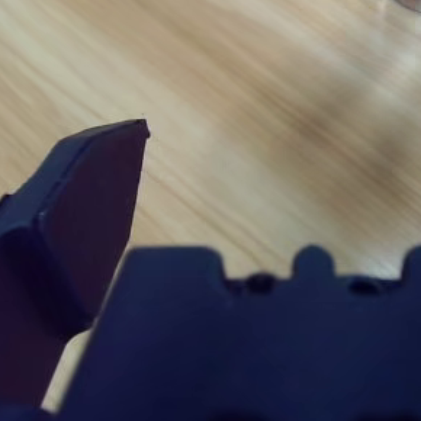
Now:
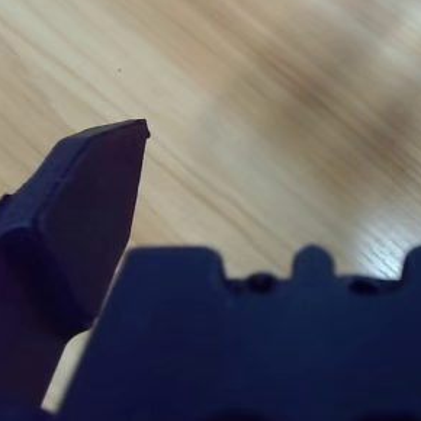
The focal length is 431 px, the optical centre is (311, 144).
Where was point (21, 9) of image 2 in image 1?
[55, 62]
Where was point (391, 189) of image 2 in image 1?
[387, 215]
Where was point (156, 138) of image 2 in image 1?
[173, 173]
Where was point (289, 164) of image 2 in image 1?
[294, 194]
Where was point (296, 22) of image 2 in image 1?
[298, 68]
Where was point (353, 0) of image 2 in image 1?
[348, 48]
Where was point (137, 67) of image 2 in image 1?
[157, 110]
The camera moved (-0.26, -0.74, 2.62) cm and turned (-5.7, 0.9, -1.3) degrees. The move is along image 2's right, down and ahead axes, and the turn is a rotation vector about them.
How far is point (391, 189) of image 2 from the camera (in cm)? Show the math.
Same point in image 1: (387, 215)
Lens distortion: small
With the camera's turn undone = (387, 215) rotated by (5.7, -0.9, 1.3) degrees = (378, 173)
Shift in y = 173 - 189 = -16 px
Pixels from centre = 173 - 144 = 29 px
Depth = (focal length × move down - pixels from centre × move ahead) / shift = (431 × (-0.74) - 29 × 2.62) / (-16) = (-318.94 - 75.98) / (-16) = -394.92 / (-16) = 24.7 cm
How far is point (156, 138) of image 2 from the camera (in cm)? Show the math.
Same point in image 1: (173, 173)
Lens distortion: small
With the camera's turn undone = (173, 173) rotated by (5.7, -0.9, 1.3) degrees = (166, 127)
Shift in y = 127 - 138 = -11 px
Pixels from centre = 127 - 144 = -17 px
Depth = (focal length × move down - pixels from centre × move ahead) / shift = (431 × (-0.74) - (-17) × 2.62) / (-11) = (-318.94 - (-44.54)) / (-11) = -274.4 / (-11) = 24.9 cm
